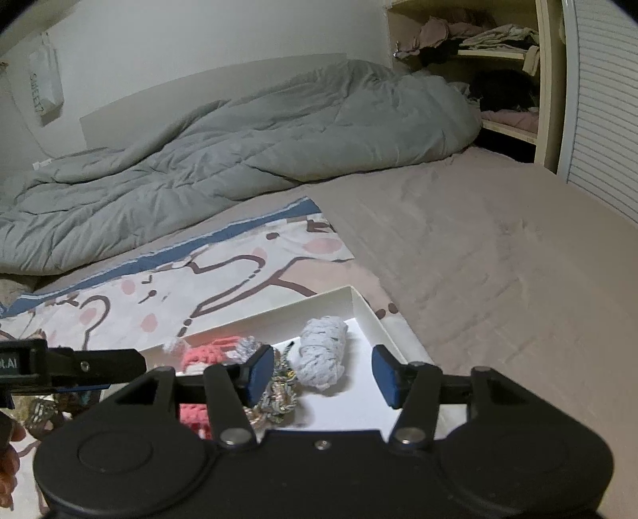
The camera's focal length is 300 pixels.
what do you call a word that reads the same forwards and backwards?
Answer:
A palindrome
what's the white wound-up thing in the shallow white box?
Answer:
It looks like a bundle of white cord or yarn.
the depth at the rumpled grey-green quilted duvet at x=247, y=159? (Unit: inches) Just the number.
Answer:
27.5
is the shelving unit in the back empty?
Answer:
No, it has folded fabric on it.
What's the camera depth reading for the plain white wall at x=199, y=48? (Unit: inches) Just the number.
Answer:
32.5
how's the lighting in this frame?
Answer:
It's soft and fairly dim, but the main objects are still easy to make out.
